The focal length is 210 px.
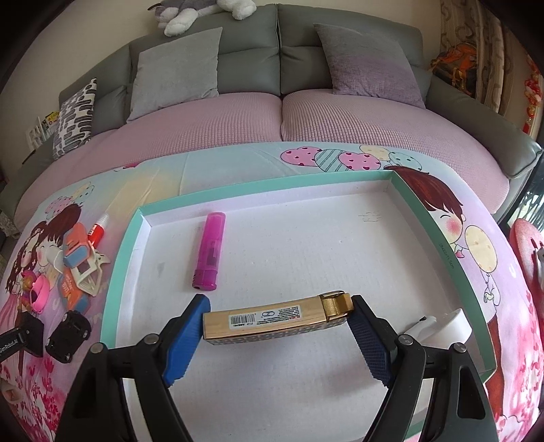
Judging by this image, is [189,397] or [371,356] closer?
[371,356]

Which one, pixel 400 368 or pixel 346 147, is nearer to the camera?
pixel 400 368

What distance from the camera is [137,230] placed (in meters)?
0.183

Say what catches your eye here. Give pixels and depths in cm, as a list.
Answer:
- teal-rimmed white tray [421, 220]: 17.0 cm
- pink lighter [211, 251]: 17.2 cm
- gold lighter [277, 320]: 10.0 cm

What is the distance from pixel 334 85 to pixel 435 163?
0.500 meters

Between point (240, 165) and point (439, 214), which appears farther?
point (240, 165)

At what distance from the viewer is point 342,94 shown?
55.6 cm

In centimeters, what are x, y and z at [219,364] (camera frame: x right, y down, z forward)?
(-3.9, 8.6, 12.4)

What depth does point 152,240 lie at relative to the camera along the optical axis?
0.645ft

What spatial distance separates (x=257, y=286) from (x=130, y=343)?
0.405 feet

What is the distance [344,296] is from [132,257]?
0.191 meters

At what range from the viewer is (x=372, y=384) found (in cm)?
10.6

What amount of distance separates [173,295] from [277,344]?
95 mm

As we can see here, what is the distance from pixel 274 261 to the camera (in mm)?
173

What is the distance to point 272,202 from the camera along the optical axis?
0.213 meters

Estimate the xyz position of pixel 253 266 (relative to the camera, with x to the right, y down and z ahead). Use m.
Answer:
(-0.018, 0.022, 0.171)

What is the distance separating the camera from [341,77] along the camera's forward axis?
1.761ft

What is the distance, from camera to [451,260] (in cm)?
13.3
